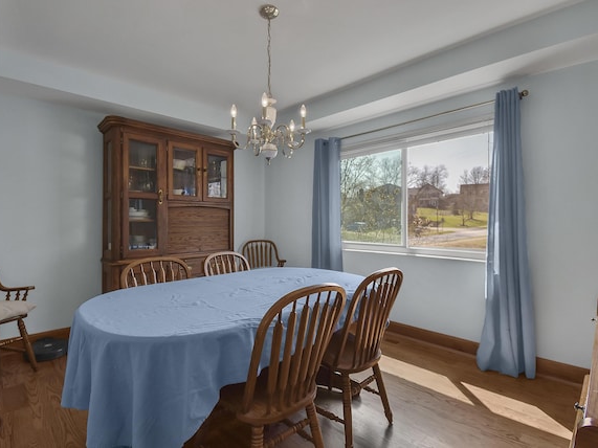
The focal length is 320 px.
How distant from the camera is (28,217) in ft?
9.27

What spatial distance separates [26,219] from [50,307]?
85 centimetres

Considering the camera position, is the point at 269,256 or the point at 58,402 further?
the point at 269,256

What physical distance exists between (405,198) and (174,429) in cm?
291

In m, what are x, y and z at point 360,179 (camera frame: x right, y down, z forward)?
(0.72, -0.52, 3.76)

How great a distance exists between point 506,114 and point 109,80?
3.40 metres

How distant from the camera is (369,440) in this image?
1689 millimetres

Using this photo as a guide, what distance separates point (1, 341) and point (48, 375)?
1.46 feet

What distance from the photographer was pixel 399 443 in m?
1.67

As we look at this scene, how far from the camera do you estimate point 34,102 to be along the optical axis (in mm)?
2847

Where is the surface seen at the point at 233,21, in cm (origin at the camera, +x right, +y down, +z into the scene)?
(-44, -134, 209)

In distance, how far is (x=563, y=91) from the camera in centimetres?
236

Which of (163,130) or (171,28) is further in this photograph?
(163,130)

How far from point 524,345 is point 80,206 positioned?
4058 mm

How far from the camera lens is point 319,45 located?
94.6 inches

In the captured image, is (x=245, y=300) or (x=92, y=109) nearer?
(x=245, y=300)

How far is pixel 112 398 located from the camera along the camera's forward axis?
113cm

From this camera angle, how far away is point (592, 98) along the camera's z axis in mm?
2259

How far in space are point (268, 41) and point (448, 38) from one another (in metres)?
1.31

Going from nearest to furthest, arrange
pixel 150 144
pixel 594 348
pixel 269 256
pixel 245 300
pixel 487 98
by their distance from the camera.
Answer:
1. pixel 594 348
2. pixel 245 300
3. pixel 487 98
4. pixel 150 144
5. pixel 269 256

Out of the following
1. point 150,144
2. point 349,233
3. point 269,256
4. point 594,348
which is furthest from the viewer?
point 269,256

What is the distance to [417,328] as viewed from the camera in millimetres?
3148

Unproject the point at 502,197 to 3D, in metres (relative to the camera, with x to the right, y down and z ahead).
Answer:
(1.55, -0.20, 2.50)
